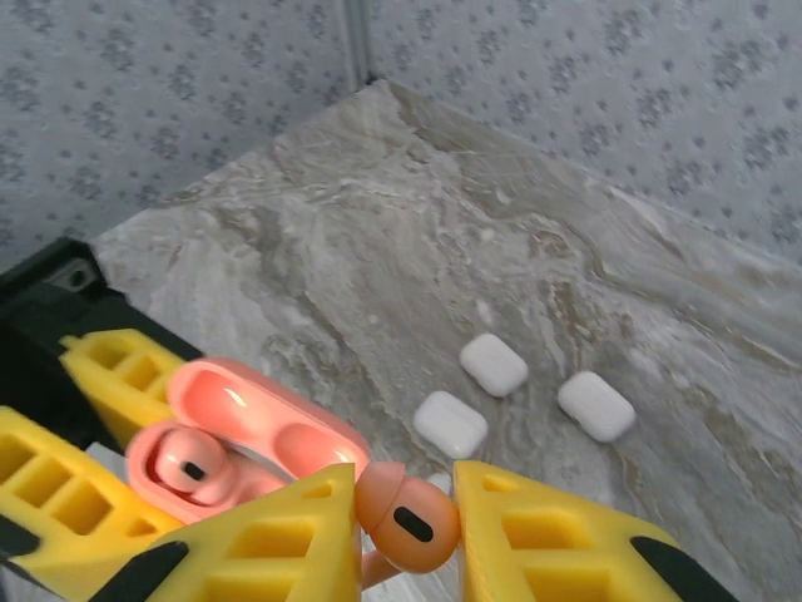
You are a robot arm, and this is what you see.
- how long the orange earbud at pixel x=193, y=464 is?
A: 0.02 m B: 0.01 m
- A
- Depth estimate for the orange earbud at pixel x=193, y=464, please.
A: 0.13 m B: 0.08 m C: 0.19 m D: 0.06 m
- A
